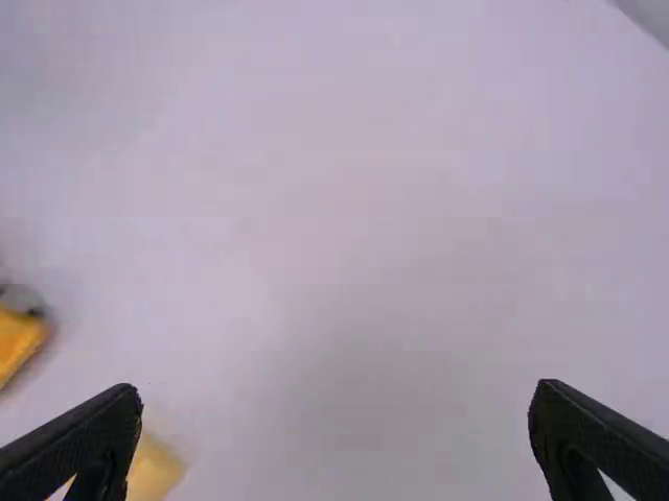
Q: Looking at this photo, what's the depth of the point at (537, 328)?
A: 23.4 cm.
Q: Checking: how far is the point at (498, 162) from my camera right now?
A: 25.3 cm.
Q: How far back from the lens is the point at (522, 331)?
A: 23.4 cm.
Q: Guess how far the point at (639, 222) is from the lens.
A: 24.8 cm.
